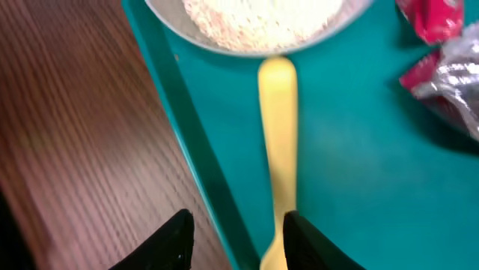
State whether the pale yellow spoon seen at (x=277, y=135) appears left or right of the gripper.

right

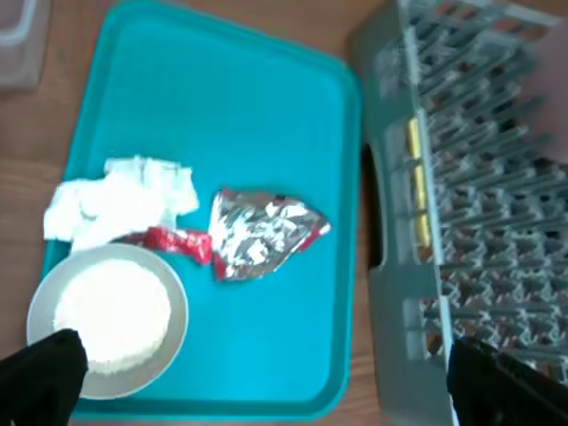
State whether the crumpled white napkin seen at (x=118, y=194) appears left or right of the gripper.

left

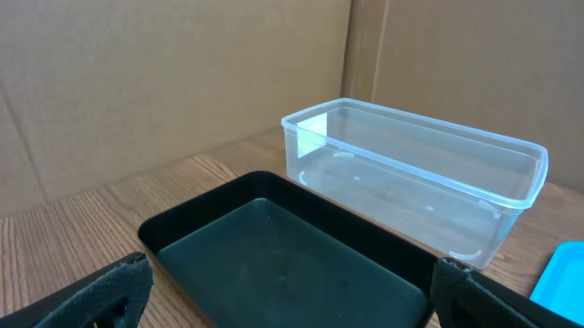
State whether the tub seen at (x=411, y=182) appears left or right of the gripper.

right

